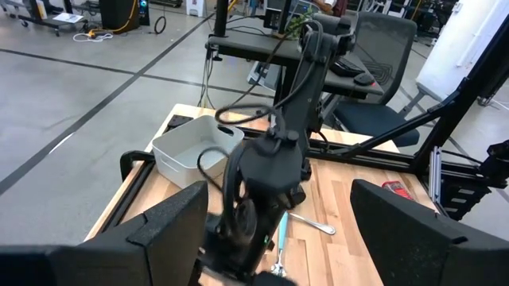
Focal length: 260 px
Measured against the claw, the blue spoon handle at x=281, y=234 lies right.
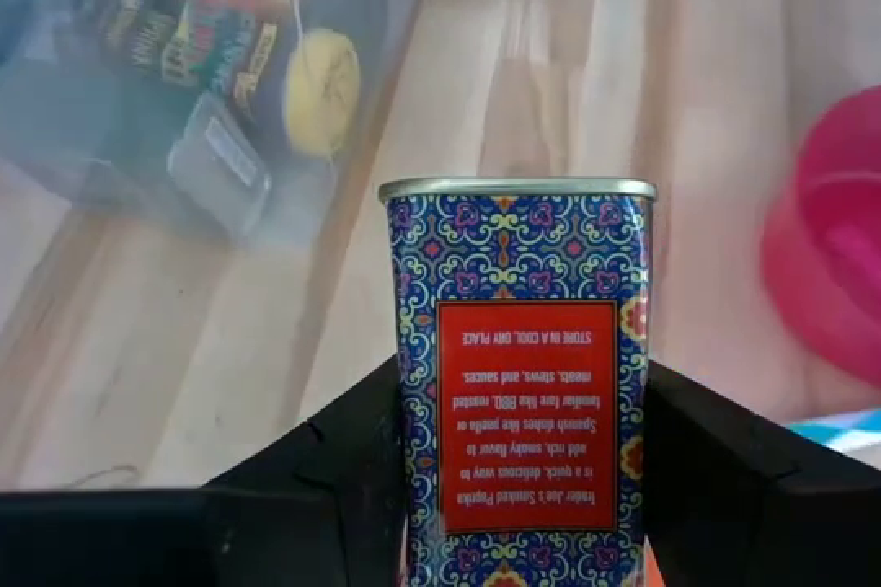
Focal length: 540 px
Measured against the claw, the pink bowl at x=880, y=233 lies right.
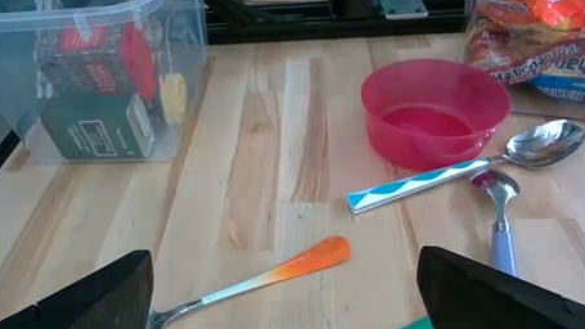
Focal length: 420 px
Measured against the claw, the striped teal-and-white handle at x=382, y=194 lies right.
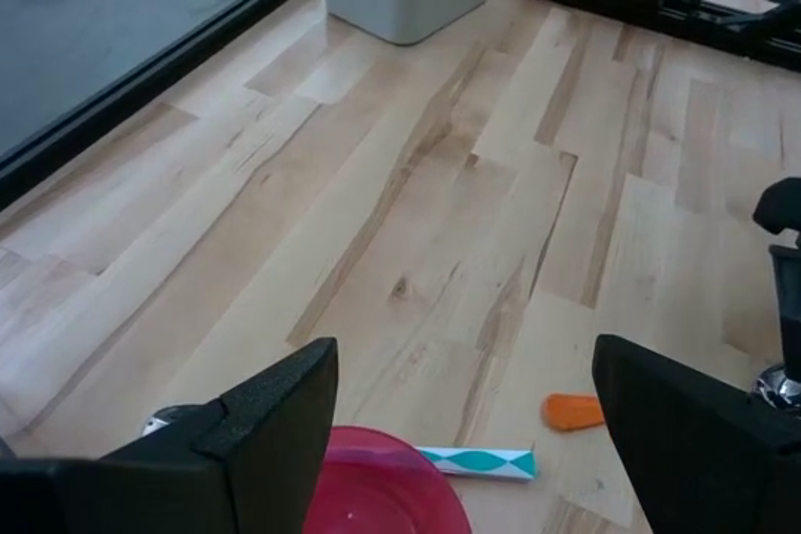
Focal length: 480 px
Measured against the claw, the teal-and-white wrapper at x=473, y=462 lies right.
